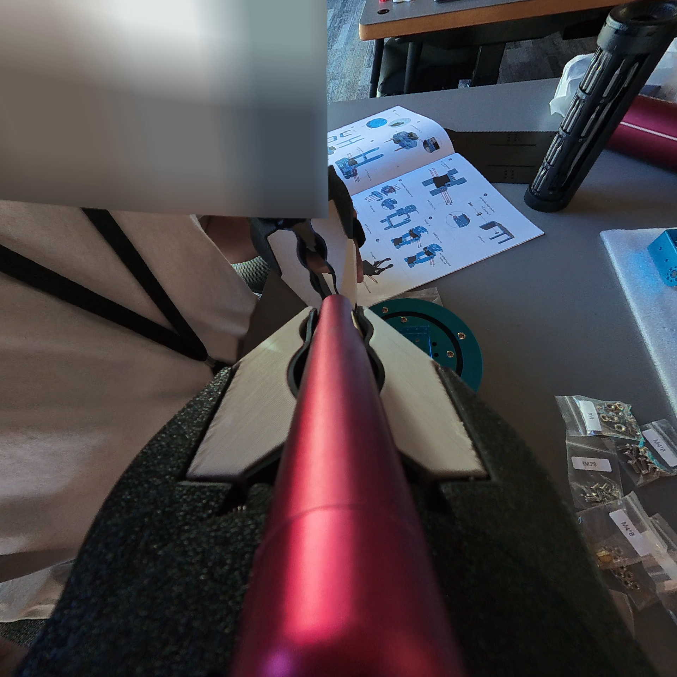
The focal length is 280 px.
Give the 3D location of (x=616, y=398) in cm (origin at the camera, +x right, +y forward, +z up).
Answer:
(26.4, 27.0, -5.7)

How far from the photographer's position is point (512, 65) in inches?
79.40

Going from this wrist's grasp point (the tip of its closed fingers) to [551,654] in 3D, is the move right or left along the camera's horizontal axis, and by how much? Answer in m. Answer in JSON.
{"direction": "right", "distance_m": 0.029}

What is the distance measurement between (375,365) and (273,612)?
6.8 centimetres

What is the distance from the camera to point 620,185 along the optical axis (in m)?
0.388

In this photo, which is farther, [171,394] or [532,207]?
[532,207]

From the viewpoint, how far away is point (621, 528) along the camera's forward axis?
0.221m

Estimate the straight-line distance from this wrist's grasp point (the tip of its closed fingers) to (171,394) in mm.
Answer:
201

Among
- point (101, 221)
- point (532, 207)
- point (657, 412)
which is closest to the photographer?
point (101, 221)

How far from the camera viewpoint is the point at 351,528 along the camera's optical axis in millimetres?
40

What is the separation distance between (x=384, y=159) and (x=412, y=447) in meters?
0.518

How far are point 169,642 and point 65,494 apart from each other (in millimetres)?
224

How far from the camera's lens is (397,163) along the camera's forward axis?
1.535 feet

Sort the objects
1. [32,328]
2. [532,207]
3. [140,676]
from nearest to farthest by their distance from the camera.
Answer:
[140,676] < [32,328] < [532,207]

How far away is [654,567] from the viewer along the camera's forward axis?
211 mm

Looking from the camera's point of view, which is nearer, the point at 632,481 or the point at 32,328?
the point at 32,328

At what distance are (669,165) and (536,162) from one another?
152 millimetres

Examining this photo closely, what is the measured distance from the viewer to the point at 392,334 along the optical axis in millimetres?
111

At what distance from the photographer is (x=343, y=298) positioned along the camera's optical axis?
6.01 inches

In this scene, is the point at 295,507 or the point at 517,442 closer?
the point at 295,507

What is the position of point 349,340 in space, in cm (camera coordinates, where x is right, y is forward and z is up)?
(0.4, 9.3, -0.1)

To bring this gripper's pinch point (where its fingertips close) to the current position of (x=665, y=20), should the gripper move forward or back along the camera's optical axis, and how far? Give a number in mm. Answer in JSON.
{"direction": "forward", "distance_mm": 78}

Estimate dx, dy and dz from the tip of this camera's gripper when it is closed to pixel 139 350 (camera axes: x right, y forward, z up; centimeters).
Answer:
(-16.6, 8.6, -2.5)

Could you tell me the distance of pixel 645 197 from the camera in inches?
14.65

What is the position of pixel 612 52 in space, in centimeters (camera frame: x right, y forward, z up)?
(24.6, 25.5, 25.7)

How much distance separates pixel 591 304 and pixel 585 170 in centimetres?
16.6

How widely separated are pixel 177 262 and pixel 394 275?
0.253 m
